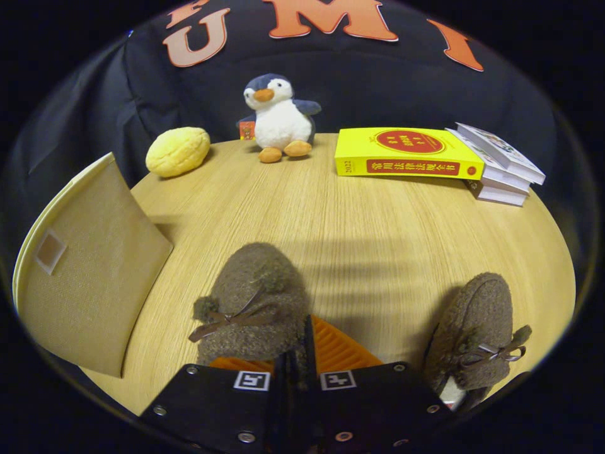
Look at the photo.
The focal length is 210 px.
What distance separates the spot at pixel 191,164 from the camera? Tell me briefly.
The z-distance from the camera to the spot at pixel 191,164 is 42.1 centimeters.
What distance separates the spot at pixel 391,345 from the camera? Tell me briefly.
The z-distance from the camera to the spot at pixel 391,345 is 14.6 centimeters.
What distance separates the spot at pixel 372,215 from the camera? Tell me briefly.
The z-distance from the camera to the spot at pixel 372,215 is 26.7 centimeters.
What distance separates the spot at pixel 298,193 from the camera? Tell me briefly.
The z-distance from the camera to the spot at pixel 298,193 is 31.9 centimeters.
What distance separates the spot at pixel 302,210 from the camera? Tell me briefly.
The z-distance from the camera to the spot at pixel 302,210 is 28.9 centimeters.
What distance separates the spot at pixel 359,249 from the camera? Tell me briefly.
The z-distance from the camera to the spot at pixel 359,249 is 23.0 centimeters.
